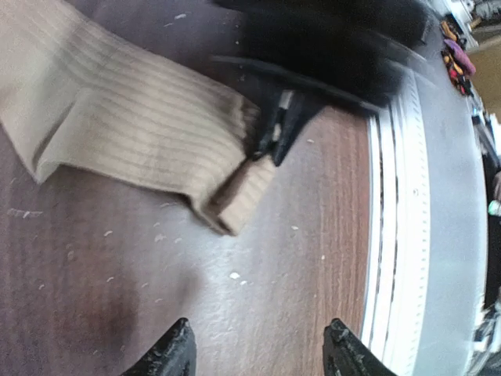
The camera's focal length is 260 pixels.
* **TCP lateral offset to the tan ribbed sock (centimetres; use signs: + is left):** 8.8
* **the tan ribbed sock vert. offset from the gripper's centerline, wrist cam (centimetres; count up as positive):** 8.4
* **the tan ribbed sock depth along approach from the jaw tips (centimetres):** 6.0
